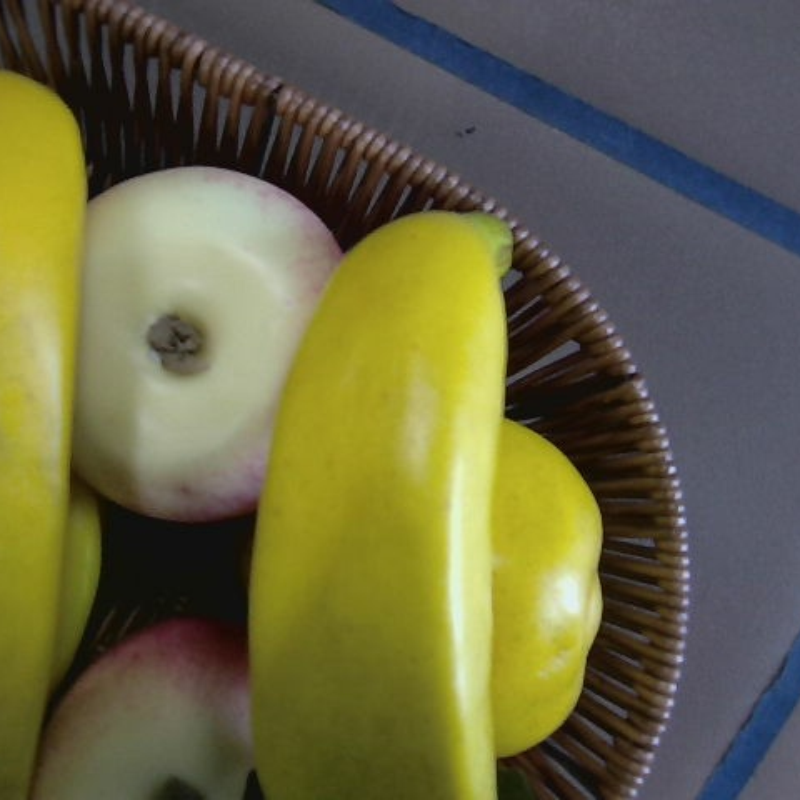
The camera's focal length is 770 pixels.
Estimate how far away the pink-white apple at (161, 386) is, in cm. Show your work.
Actual size ≈ 7.4 cm
Endpoints: (121, 504), (234, 172)
Apparent size = √((234 - 121)² + (504 - 172)²) = 351 px
Depth = focal length · actual size / apparent size = 770 · 7.4 / 351 = 16.2 cm
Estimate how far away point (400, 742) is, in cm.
11.5
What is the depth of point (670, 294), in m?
0.219
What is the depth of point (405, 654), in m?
0.114
